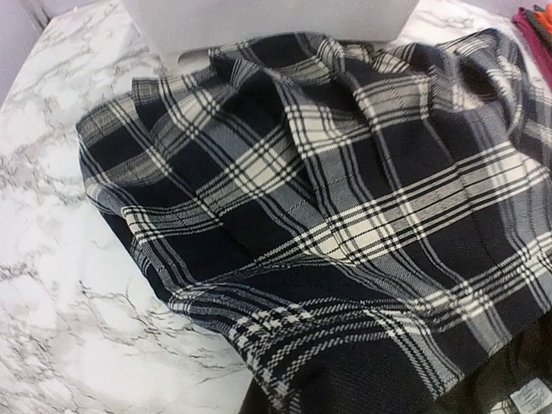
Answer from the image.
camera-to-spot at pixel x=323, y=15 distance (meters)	0.246
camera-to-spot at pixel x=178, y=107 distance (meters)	0.222
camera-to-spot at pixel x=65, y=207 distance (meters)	0.239
